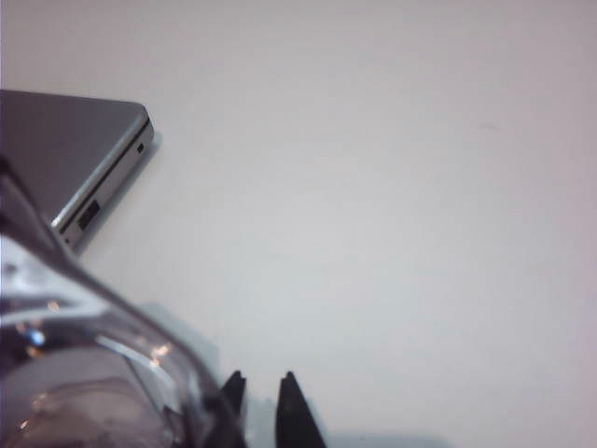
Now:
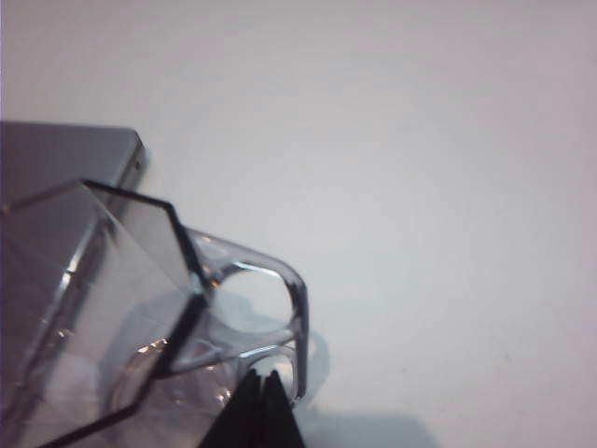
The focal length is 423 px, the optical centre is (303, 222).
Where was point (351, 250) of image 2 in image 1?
[416, 277]
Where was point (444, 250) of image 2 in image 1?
[556, 289]
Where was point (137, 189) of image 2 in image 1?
[137, 175]
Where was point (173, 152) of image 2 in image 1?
[189, 137]
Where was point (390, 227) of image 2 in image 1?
[473, 249]
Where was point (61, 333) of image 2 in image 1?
out of view
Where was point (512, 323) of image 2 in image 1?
out of view
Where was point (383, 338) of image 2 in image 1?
[469, 417]
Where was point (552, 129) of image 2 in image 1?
out of view
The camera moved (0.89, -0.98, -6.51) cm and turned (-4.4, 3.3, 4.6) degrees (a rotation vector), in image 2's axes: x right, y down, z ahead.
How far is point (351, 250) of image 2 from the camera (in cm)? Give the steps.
Match in image 1: (416, 277)
Lens distortion: small
Without the rotation = (416, 277) rotated by (4.4, -3.3, -4.6) degrees = (392, 236)
Disparity in x = 392 - 351 = 41 px
Pixels from centre = 392 - 303 = 89 px
Depth = (focal length * move right - pixels from centre * move ahead) / disparity = (423 * 0.89 - 89 * (-6.51)) / 41 = (376.47 - (-579.39)) / 41 = 955.86 / 41 = 23.3 cm
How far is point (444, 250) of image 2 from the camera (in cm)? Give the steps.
Match in image 1: (556, 289)
Lens distortion: small
Without the rotation = (556, 289) rotated by (4.4, -3.3, -4.6) degrees = (525, 236)
Disparity in x = 525 - 444 = 81 px
Pixels from centre = 525 - 303 = 222 px
Depth = (focal length * move right - pixels from centre * move ahead) / disparity = (423 * 0.89 - 222 * (-6.51)) / 81 = (376.47 - (-1445.22)) / 81 = 1821.69 / 81 = 22.5 cm
